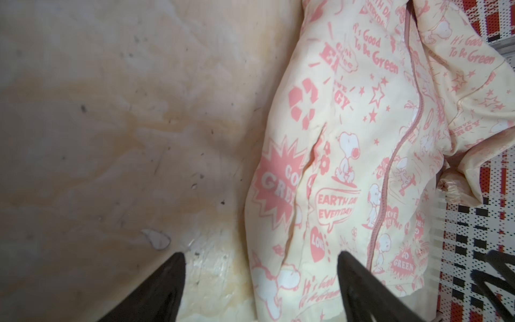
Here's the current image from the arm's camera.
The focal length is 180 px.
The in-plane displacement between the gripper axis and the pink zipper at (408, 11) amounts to 24.2 centimeters right and 15.7 centimeters up.
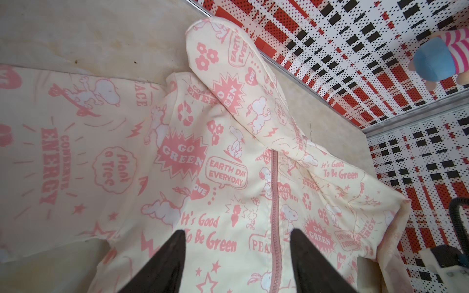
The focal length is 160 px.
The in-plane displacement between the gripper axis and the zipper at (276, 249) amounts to 5.7 centimeters right and 14.6 centimeters down.
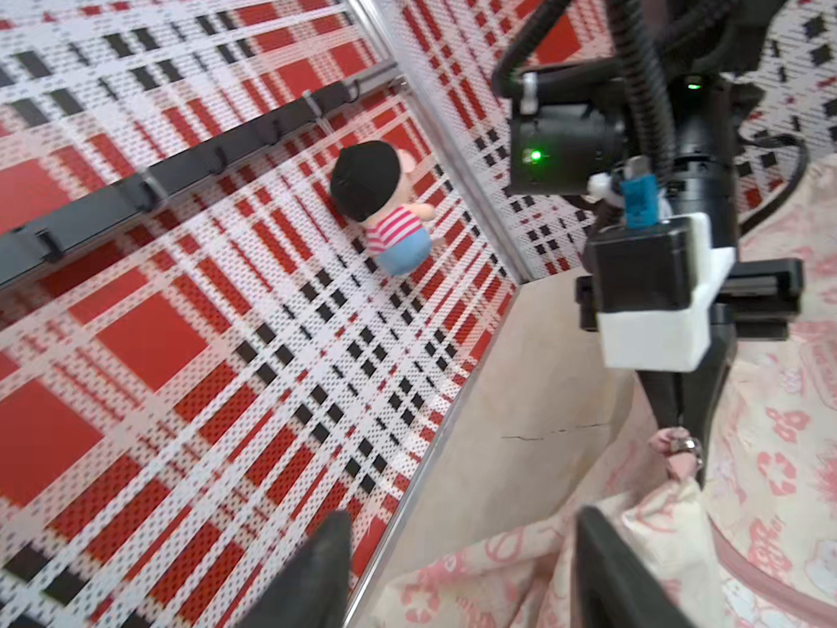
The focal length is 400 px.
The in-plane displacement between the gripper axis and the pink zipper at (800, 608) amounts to 20.4 centimeters right and 17.3 centimeters down.
